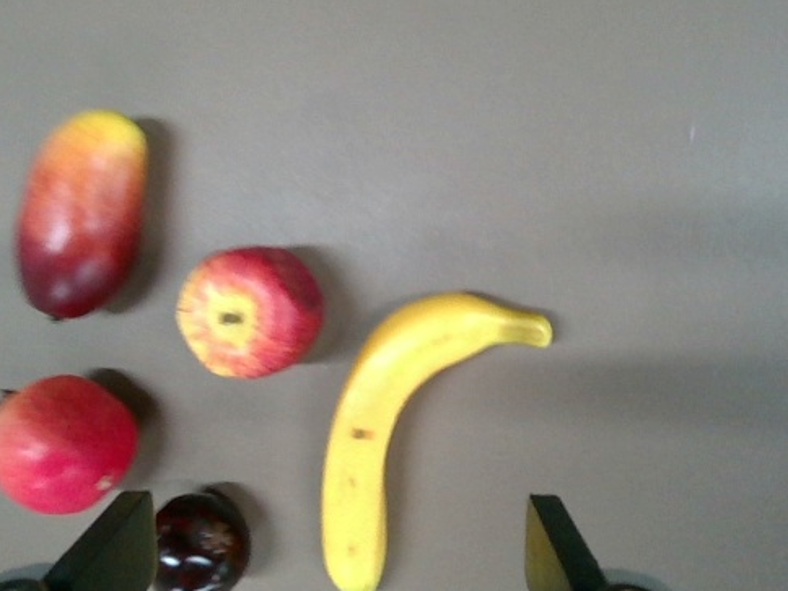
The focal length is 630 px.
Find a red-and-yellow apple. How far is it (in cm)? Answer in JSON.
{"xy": [249, 311], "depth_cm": 30.7}
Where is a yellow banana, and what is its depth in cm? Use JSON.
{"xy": [368, 409], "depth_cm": 32.4}
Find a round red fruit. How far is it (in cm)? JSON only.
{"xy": [57, 446], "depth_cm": 33.8}
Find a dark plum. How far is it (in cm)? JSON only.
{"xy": [197, 547], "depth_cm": 34.3}
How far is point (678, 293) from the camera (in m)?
0.325
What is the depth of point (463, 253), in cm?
34.6
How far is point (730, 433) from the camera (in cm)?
32.7
